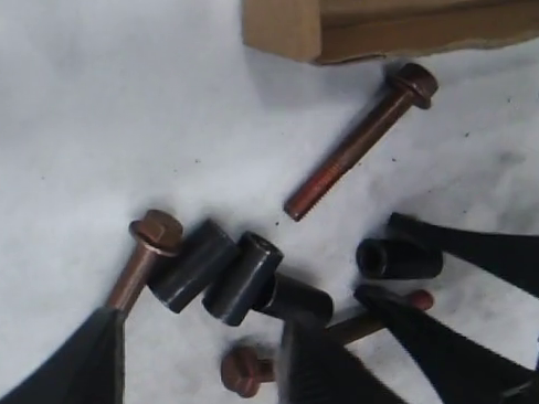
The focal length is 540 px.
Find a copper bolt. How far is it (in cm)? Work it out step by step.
Position in the image: (412, 84)
Endpoints: (300, 186), (430, 73)
Span in the image = sqrt((430 - 300)**2 + (186 - 73)**2) = 172 px
Real span ~ 6.2 cm
Depth = focal length * real span / span in the image = 540 * 6.2 / 172 = 19.5 cm
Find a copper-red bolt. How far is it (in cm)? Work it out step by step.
Position in the image: (245, 371)
Endpoints: (223, 358), (263, 382)
Span in the image = sqrt((263 - 223)**2 + (382 - 358)**2) = 47 px
Real span ~ 1.9 cm
Depth = focal length * real span / span in the image = 540 * 1.9 / 47 = 21.8 cm
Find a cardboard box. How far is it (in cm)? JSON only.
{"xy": [430, 22], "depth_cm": 18.8}
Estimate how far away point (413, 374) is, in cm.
28.8
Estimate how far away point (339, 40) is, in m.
0.172
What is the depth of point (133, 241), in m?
0.200
